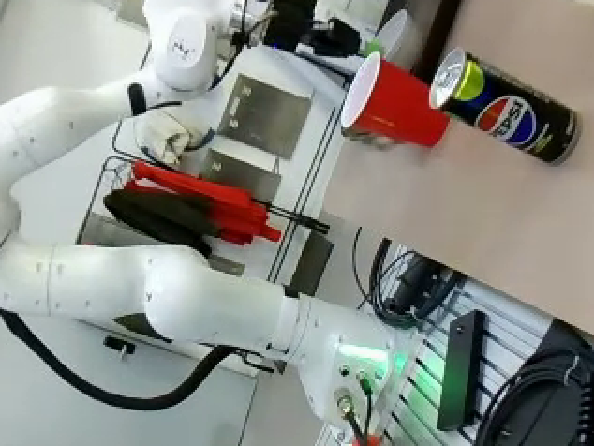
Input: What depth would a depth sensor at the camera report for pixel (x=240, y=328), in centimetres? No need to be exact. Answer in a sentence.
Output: Pixel (x=240, y=328) is at a depth of 101 cm.
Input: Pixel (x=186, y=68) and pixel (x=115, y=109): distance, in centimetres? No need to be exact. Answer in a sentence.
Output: The distance of pixel (x=186, y=68) from pixel (x=115, y=109) is about 14 cm.
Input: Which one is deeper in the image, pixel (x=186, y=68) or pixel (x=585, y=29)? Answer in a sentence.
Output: Of the two, pixel (x=585, y=29) and pixel (x=186, y=68), the farther is pixel (x=186, y=68).
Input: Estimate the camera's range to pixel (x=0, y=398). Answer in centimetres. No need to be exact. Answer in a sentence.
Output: The depth of pixel (x=0, y=398) is 456 cm.
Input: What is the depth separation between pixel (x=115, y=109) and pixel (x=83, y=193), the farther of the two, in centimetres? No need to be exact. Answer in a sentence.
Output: Seen from the camera, pixel (x=83, y=193) lies further off than pixel (x=115, y=109) by about 367 cm.
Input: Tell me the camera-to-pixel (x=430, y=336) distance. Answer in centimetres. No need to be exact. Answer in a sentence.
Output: From the viewpoint of this photo, pixel (x=430, y=336) is 96 cm away.
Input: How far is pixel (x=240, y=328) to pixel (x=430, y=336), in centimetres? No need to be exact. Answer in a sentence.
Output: In the real scene, pixel (x=240, y=328) and pixel (x=430, y=336) are separated by 28 cm, point to point.
